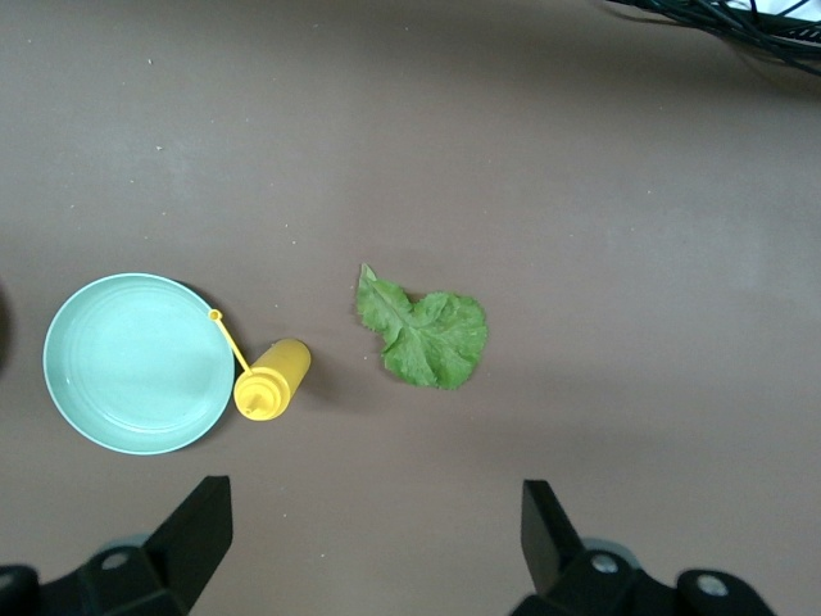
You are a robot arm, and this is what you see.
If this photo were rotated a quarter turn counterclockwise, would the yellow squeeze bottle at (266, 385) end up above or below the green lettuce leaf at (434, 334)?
below
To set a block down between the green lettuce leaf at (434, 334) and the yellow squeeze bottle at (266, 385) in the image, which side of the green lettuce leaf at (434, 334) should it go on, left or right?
left
